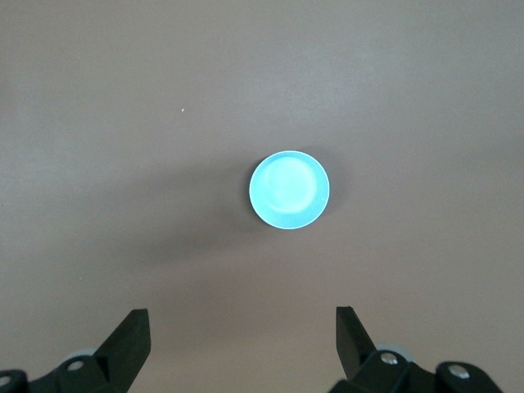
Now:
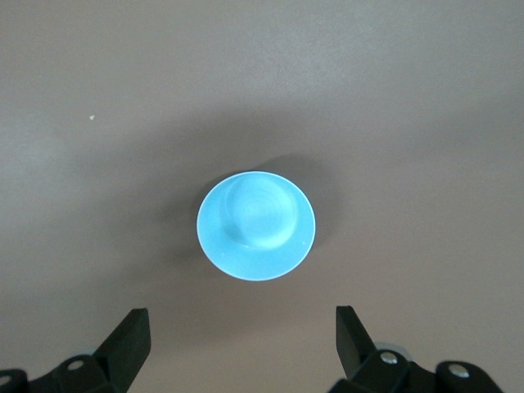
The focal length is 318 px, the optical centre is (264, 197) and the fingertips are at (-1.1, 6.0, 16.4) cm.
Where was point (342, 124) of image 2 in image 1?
[351, 128]
